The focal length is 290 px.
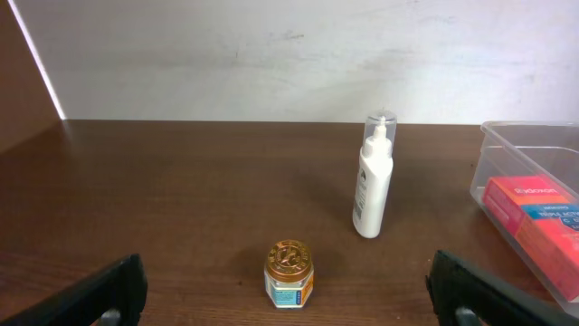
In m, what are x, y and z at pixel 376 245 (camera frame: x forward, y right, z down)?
(0.332, 0.096, 0.093)

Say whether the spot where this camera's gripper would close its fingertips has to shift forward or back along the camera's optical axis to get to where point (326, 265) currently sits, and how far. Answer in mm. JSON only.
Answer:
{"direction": "forward", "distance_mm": 213}

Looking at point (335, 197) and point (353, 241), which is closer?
point (353, 241)

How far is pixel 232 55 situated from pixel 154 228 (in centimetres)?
36.8

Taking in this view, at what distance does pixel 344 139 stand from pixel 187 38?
14.18 inches

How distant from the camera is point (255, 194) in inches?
16.47

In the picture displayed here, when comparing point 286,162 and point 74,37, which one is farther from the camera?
point 74,37

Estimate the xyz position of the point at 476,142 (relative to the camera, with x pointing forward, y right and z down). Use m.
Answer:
(0.550, 0.347, -0.040)

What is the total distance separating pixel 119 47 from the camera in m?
0.58

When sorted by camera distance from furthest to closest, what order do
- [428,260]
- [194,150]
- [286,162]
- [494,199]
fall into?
[194,150]
[286,162]
[494,199]
[428,260]

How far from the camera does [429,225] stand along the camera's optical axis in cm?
35.9

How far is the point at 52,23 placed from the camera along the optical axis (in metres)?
0.57

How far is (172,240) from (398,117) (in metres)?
0.50

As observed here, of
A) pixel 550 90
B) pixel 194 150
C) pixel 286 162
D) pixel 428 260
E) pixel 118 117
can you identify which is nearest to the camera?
pixel 428 260

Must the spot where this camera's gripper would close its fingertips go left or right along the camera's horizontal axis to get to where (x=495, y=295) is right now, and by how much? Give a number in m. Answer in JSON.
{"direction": "right", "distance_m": 0.048}

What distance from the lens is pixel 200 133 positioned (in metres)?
0.59

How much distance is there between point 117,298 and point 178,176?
1.320 ft

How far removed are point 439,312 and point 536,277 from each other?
0.30 m

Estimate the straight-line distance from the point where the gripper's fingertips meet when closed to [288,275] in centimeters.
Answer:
16.2

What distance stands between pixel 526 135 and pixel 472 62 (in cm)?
24.5

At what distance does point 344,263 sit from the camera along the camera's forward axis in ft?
1.02

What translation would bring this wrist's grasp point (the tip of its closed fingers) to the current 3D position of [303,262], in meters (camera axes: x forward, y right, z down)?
(0.158, 0.011, 0.051)

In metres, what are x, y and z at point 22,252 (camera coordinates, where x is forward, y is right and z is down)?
(0.328, -0.305, 0.100)

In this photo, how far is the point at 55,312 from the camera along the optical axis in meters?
0.06

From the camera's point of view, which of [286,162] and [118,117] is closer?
[286,162]

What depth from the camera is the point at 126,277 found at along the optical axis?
8.4 cm

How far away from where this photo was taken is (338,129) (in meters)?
0.60
